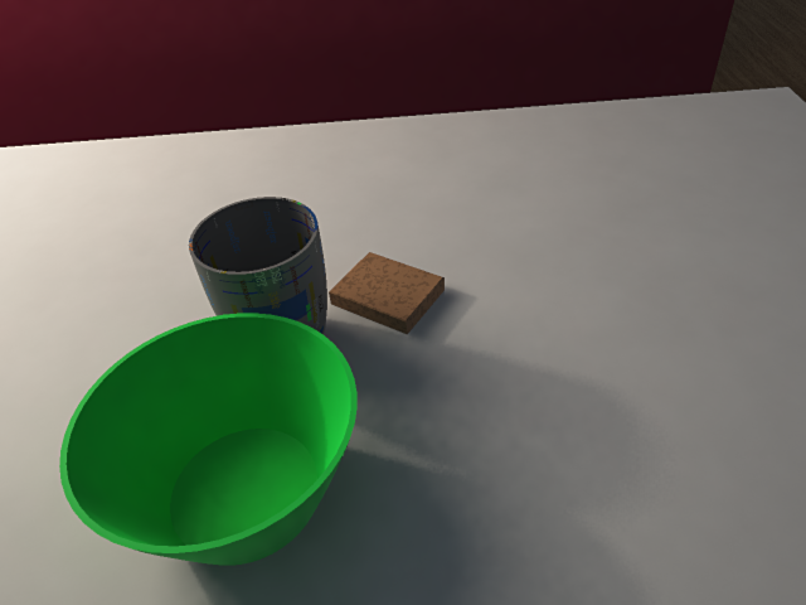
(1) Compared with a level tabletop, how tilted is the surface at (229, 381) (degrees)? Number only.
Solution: 67
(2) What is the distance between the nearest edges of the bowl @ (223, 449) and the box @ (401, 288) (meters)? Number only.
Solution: 0.092
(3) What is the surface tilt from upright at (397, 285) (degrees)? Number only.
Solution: 90
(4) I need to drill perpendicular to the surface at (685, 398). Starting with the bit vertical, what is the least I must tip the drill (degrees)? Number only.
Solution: 0
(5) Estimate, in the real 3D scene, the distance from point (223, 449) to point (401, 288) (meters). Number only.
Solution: 0.164
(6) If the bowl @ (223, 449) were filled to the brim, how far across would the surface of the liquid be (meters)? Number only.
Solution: 0.137
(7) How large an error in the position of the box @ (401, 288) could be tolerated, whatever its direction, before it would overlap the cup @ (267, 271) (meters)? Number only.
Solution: 0.015
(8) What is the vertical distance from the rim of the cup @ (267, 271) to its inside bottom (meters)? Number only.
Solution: 0.090
